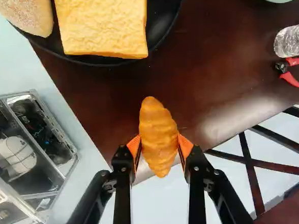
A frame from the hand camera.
The croissant seen at (x=158, y=134) appears at a camera distance of 16.8 cm.
Pixel (x=216, y=126) appears at a camera distance of 27.0 cm.
The black plate seen at (x=167, y=18) appears at a camera distance of 19.2 cm.
Pixel (x=158, y=27) appears at a camera distance of 19.3 cm.
Pixel (x=229, y=64) appears at a camera distance of 24.1 cm.
Pixel (x=43, y=117) appears at a camera distance of 83.2 cm.
